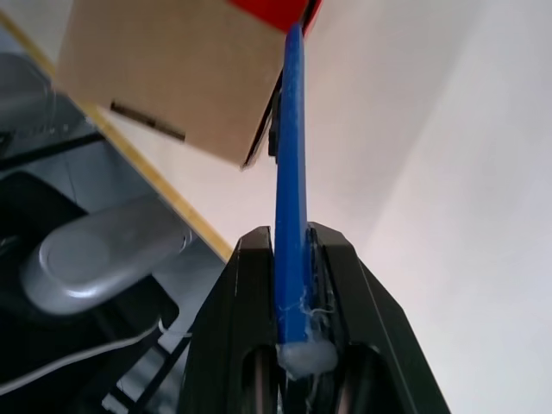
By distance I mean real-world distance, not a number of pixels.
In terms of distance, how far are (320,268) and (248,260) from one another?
15 millimetres

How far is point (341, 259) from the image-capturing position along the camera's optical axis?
7.2 centimetres

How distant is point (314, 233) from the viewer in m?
0.081

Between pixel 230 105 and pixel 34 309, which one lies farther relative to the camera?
pixel 34 309

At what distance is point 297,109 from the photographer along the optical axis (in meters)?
0.093

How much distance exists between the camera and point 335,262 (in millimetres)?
71

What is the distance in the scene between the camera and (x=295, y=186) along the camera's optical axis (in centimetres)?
7.9

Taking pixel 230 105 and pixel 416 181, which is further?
pixel 416 181

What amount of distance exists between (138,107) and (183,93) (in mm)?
20

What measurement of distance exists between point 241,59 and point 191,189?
0.109 m

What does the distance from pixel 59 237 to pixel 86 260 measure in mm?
37

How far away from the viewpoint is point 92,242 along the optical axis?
0.366 meters

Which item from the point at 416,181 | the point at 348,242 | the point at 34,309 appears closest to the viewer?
the point at 348,242

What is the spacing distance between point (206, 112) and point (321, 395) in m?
0.116

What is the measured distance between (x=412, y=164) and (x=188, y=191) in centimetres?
14.2

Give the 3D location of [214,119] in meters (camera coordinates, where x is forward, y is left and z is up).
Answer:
(0.143, 0.024, 0.037)

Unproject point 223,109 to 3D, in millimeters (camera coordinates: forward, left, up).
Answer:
(142, 20, 40)

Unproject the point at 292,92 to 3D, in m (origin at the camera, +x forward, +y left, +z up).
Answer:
(0.096, -0.006, 0.032)

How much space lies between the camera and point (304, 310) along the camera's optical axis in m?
0.062

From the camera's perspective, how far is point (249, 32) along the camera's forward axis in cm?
13.4

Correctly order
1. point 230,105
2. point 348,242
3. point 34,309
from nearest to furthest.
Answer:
point 348,242 < point 230,105 < point 34,309

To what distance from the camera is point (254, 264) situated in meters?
0.072

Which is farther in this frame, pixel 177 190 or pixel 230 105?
pixel 177 190
